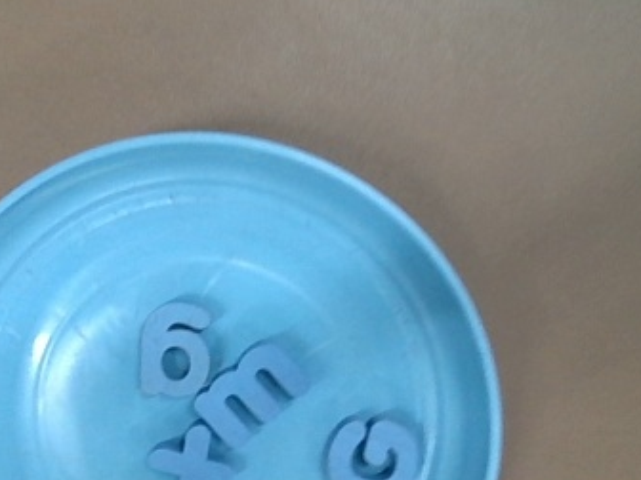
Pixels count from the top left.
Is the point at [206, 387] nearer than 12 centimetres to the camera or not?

nope

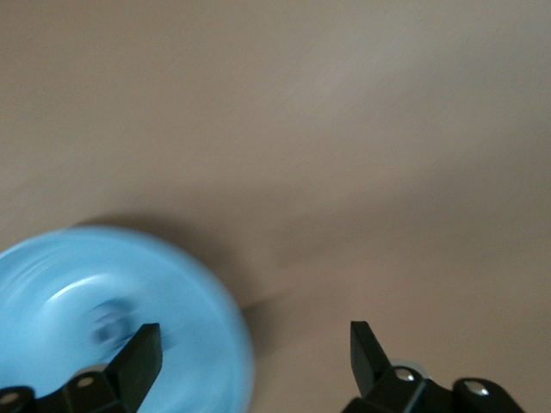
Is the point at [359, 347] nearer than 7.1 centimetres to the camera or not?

nope

